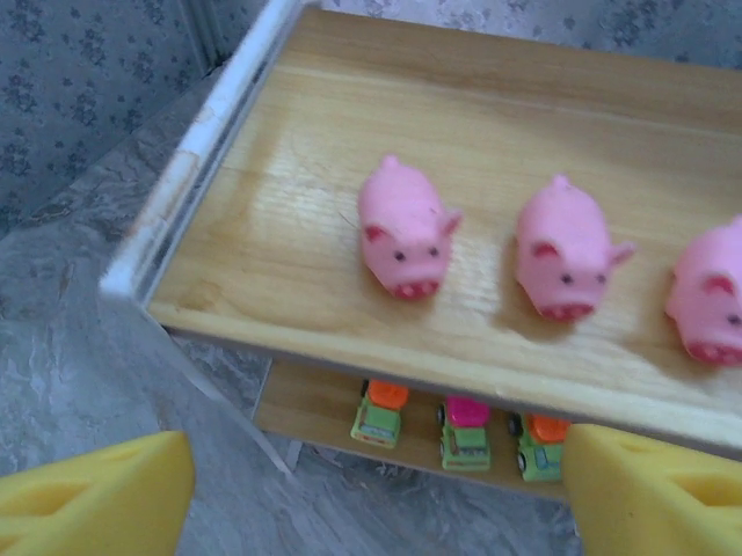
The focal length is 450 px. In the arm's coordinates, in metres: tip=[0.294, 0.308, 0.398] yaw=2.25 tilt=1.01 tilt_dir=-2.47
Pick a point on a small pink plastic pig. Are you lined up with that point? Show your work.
Small pink plastic pig: at (408, 228)
Spot straight below the gripper: (373, 540)
Offset right in the image ≈ 0.011 m
Offset up in the image ≈ 0.071 m
Image right, in the arm's axes = (cos(yaw), sin(yaw)) = (cos(2.25), sin(2.25)) = (-0.628, 0.778)
Image up, in the arm's axes = (-sin(yaw), cos(yaw)) = (-0.778, -0.628)
Move = offset right × image right + offset up × image up = 0.011 × (-0.628, 0.778) + 0.071 × (-0.778, -0.628) = (-0.062, -0.036) m
New position = tip + move = (0.294, 0.308) + (-0.062, -0.036) = (0.232, 0.272) m
Distance to move = √((-0.062)² + (-0.036)²) = 0.072 m
Lined up (within 0.02 m)? 0.072 ≥ 0.02, so no
